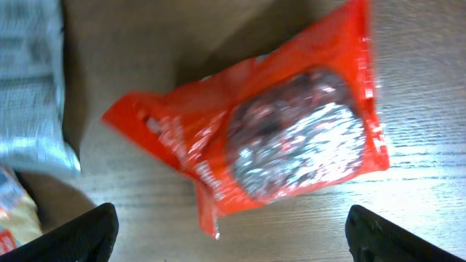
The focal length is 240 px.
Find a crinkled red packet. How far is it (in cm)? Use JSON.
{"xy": [266, 130], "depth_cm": 12.7}
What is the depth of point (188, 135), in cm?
13.6
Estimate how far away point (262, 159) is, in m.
0.13
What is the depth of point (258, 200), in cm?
15.1
